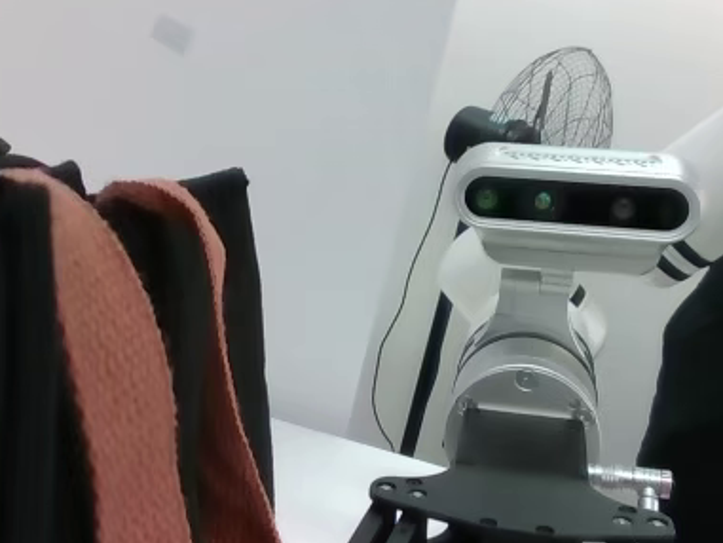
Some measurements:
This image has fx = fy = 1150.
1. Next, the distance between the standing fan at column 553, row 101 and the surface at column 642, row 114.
Around 0.19 m, point to point.
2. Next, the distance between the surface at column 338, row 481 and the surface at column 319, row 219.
Around 0.20 m, point to point.
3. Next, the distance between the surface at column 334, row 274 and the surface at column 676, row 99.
Around 1.83 m, point to point.
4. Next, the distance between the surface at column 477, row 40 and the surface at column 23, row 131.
Around 1.76 m, point to point.
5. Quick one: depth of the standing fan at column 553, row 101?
Looks like 2.55 m.
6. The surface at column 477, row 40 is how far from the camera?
Roughly 2.54 m.
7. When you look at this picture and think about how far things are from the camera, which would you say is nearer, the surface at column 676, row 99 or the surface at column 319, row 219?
Going with the surface at column 319, row 219.
